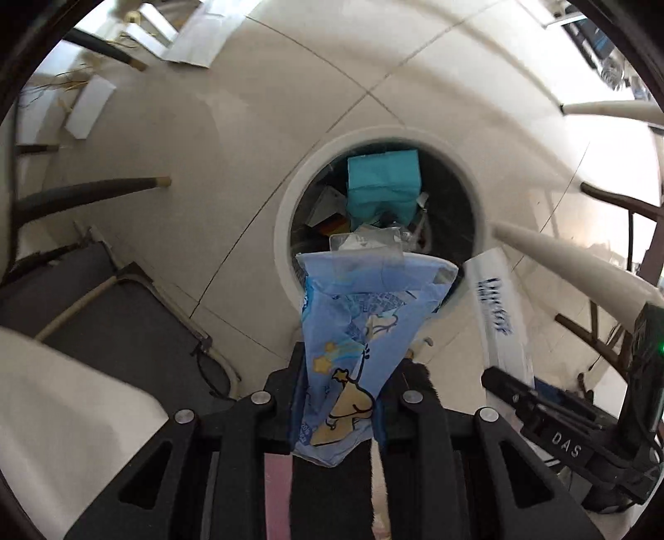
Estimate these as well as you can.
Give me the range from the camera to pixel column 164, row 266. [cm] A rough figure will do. Around 53 cm.
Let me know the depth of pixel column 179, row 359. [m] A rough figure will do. Around 0.49 m.
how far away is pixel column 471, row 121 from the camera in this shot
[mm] Around 464 mm.
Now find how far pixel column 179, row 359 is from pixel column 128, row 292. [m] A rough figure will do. Around 0.20 m.
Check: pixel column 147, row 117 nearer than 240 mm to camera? No.
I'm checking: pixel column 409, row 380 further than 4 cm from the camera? Yes.
